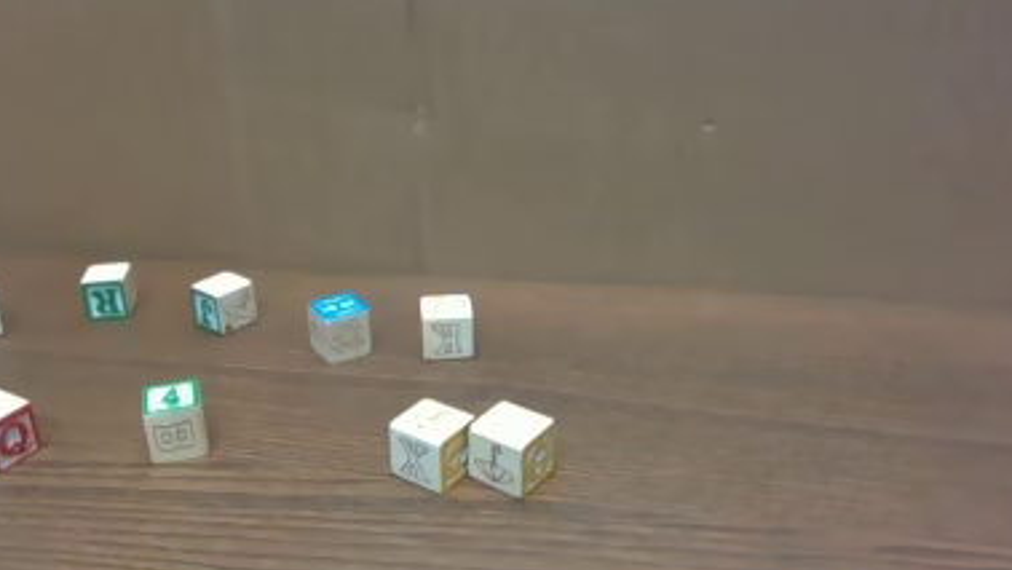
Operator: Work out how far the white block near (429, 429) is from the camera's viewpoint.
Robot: approximately 40.8 cm
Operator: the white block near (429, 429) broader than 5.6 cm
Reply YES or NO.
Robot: NO
